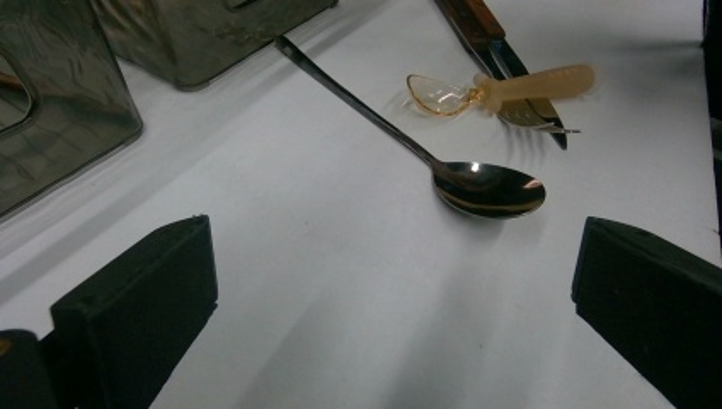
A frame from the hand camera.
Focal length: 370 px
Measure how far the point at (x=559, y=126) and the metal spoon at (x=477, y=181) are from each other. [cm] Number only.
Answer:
8.0
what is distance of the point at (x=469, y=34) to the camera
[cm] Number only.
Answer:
25.5
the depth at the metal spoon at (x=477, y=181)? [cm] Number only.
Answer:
16.4
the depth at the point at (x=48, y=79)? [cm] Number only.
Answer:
13.1
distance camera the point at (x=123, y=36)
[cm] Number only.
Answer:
19.2
